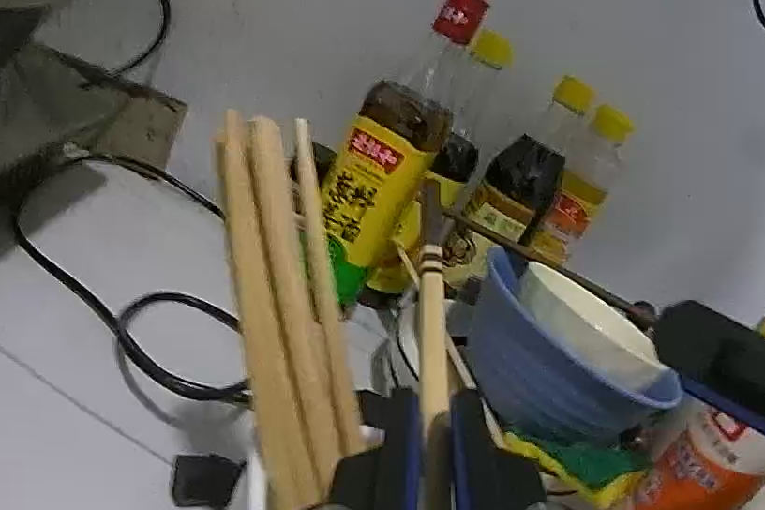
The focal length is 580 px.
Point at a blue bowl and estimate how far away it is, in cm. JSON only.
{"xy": [535, 385], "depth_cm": 33.5}
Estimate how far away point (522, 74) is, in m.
0.496
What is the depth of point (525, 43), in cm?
48.4
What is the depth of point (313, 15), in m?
0.463
